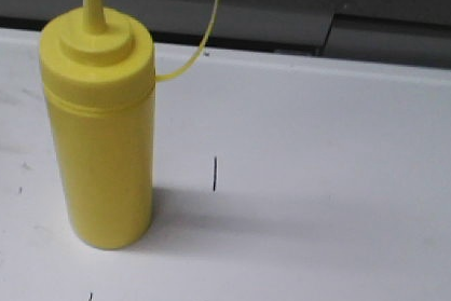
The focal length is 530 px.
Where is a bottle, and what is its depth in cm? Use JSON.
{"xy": [97, 50], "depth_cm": 26.0}
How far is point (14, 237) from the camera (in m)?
0.396
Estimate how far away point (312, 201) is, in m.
0.434
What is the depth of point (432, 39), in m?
0.515
